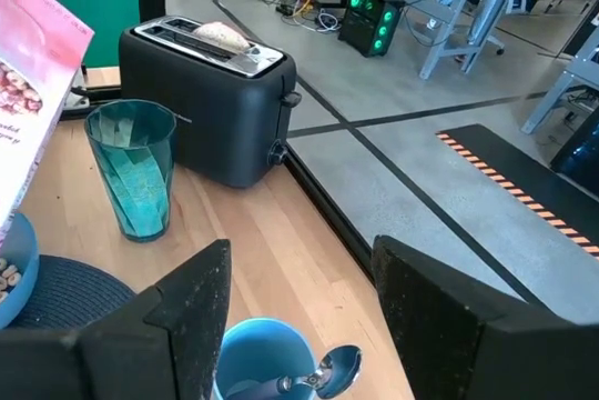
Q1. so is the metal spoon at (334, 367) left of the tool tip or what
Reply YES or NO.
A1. NO.

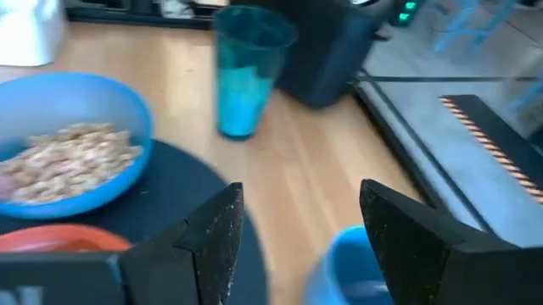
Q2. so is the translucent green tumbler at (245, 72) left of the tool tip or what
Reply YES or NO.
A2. YES.

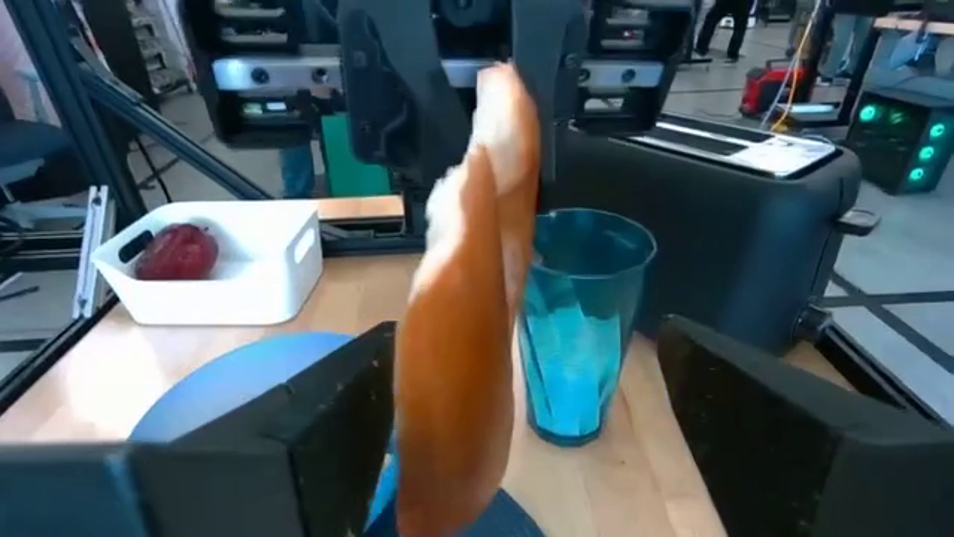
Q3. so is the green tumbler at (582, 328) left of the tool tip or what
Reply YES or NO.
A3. NO.

